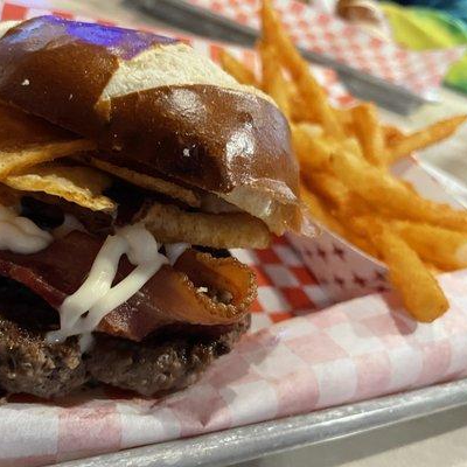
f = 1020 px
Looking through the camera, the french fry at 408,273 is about 36.6 centimeters away.
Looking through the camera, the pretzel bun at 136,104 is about 29.0 centimeters away.
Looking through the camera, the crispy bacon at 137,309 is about 29.6 centimeters away.
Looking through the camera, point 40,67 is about 29.4 centimeters away.
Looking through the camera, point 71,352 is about 28.9 centimeters away.
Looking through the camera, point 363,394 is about 34.1 centimeters away.
